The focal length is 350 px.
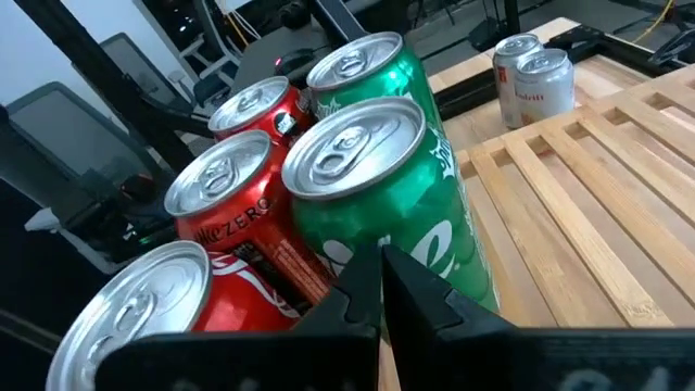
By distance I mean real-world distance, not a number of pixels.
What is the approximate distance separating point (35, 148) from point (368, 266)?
1.978 meters

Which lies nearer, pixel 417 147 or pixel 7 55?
pixel 417 147

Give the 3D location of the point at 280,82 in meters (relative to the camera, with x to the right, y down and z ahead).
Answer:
(-0.044, -0.067, 0.209)

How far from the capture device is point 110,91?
20.17 inches

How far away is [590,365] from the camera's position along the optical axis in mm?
35

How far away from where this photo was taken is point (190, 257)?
11.5 centimetres

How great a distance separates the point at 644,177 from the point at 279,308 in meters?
0.219

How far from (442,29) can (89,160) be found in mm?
2755

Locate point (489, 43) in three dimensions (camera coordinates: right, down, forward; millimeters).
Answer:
(950, -1064, 2465)

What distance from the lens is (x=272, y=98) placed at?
196mm

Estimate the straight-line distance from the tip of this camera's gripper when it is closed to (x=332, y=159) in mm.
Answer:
40

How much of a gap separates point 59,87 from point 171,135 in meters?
1.430

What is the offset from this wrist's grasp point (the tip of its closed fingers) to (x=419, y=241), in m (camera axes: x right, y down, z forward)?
(0.010, -0.004, 0.004)

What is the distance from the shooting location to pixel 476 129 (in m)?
0.571

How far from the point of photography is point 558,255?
195 mm

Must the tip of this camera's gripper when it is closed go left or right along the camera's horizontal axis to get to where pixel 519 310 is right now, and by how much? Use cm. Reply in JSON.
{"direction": "right", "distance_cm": 7.5}

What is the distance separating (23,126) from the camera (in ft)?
4.755

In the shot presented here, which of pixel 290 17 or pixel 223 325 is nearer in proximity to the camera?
pixel 223 325

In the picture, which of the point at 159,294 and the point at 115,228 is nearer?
the point at 159,294

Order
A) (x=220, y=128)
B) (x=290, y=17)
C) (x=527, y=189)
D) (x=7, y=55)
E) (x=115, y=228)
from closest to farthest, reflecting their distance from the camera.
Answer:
(x=220, y=128) → (x=527, y=189) → (x=115, y=228) → (x=290, y=17) → (x=7, y=55)

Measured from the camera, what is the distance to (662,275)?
168 mm

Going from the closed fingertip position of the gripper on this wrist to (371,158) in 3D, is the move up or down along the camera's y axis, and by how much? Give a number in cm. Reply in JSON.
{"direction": "up", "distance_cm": 3.1}

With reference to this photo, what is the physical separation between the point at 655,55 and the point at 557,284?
0.496 metres

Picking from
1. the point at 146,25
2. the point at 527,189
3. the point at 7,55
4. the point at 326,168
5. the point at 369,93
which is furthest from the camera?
the point at 146,25

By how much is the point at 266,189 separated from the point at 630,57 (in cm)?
62.5

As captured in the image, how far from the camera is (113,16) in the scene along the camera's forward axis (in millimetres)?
2618

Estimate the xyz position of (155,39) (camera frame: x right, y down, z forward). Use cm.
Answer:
(-161.6, -126.3, 283.1)
